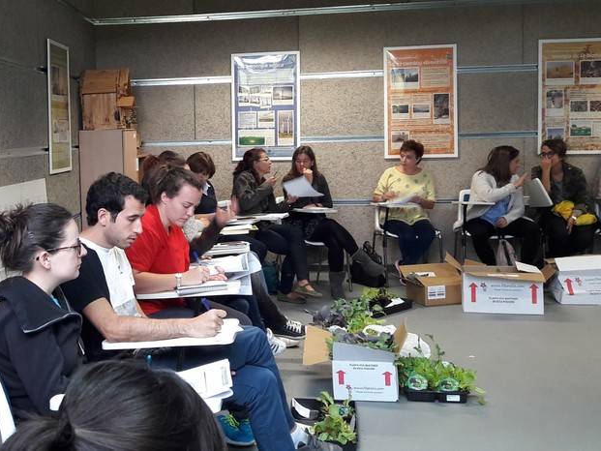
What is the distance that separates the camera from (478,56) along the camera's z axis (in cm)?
668

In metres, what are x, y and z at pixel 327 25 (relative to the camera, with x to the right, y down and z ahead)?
(0.26, -1.92, 6.81)

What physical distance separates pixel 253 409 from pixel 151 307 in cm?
87

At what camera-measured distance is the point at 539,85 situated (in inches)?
261

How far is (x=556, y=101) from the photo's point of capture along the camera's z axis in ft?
21.8

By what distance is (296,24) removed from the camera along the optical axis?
22.4 feet

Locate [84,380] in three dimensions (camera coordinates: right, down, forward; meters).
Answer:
(-0.26, 0.19, 0.86)

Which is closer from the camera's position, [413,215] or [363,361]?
[363,361]

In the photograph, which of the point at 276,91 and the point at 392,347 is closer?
the point at 392,347

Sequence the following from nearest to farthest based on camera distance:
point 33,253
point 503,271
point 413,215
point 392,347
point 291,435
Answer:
point 33,253
point 291,435
point 392,347
point 503,271
point 413,215

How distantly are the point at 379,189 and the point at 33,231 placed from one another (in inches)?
187

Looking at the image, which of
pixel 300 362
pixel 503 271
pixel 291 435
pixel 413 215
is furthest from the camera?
pixel 413 215

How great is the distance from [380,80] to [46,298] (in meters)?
5.23

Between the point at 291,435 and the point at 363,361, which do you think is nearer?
the point at 291,435

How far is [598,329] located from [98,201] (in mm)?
3477

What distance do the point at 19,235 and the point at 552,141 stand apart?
17.7 ft

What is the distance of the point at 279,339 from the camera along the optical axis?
415 centimetres

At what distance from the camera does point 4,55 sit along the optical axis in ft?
15.8

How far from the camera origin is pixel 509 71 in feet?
21.9

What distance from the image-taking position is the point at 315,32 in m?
6.83

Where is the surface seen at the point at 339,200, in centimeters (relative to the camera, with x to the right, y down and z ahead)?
(38, -24, 691)

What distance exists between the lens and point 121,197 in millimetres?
2758

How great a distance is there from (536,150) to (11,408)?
5.75 meters
